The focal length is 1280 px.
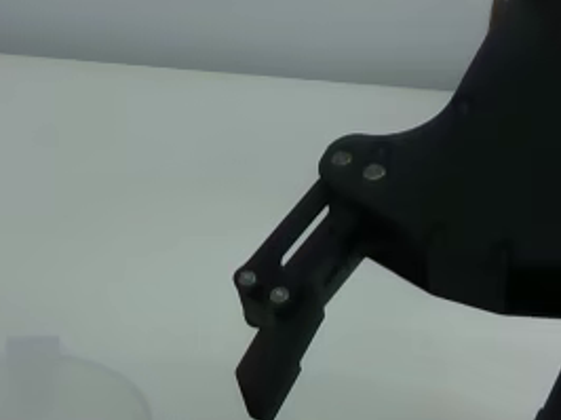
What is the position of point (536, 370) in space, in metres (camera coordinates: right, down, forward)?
(0.102, 0.065, 0.533)

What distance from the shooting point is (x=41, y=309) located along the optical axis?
55.1 centimetres

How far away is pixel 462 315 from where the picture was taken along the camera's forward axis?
1.860ft

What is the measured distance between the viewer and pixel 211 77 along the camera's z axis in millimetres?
794

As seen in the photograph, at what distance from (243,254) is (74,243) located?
0.080 m

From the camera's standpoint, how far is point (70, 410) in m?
0.487

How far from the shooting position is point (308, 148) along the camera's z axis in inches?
27.99

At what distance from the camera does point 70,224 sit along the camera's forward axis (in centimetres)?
62.1

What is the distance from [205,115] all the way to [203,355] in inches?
9.72

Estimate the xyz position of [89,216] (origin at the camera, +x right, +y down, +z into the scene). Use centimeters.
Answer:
(-9.3, 0.2, 62.8)

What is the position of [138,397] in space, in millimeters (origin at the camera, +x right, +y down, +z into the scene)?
(-55, 73, 497)

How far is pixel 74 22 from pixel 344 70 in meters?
0.174

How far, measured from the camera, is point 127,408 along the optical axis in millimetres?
491

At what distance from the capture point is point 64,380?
0.503m

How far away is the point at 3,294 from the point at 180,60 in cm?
30.7

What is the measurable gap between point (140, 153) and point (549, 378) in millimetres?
266

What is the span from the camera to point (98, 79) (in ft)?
2.581
